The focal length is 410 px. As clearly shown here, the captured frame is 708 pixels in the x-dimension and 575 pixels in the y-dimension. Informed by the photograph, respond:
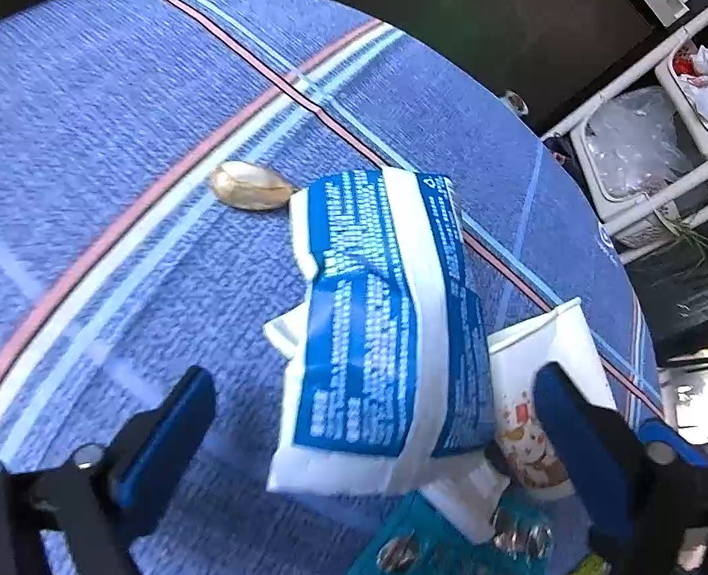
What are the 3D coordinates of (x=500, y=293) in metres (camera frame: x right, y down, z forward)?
(0.080, 0.004, 0.216)

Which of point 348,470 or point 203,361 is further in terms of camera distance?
point 203,361

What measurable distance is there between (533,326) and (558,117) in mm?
1110

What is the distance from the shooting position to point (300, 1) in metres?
0.223

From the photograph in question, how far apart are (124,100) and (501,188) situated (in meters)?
0.225

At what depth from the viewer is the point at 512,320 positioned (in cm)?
21.4

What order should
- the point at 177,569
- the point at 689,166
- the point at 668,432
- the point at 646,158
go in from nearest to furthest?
the point at 177,569 < the point at 668,432 < the point at 689,166 < the point at 646,158

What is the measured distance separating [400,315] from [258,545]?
0.091 metres

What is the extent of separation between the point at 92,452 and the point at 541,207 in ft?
0.954

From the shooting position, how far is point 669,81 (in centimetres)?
59.6

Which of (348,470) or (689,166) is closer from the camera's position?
(348,470)

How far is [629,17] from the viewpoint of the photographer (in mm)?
709

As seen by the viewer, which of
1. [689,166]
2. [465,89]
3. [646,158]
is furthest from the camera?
[646,158]

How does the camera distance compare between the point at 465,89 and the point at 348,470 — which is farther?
the point at 465,89

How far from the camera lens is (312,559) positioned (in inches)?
4.83

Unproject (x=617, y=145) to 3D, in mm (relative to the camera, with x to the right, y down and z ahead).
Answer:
(594, -313, 757)

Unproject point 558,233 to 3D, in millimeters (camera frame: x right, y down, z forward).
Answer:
(147, -37, 271)

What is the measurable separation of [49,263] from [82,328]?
0.085 ft

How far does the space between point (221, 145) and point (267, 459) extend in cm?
12.6

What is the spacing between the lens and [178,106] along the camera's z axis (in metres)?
0.157

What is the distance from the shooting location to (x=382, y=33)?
25.3cm

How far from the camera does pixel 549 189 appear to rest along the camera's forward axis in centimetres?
28.7

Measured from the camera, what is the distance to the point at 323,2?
0.235 metres
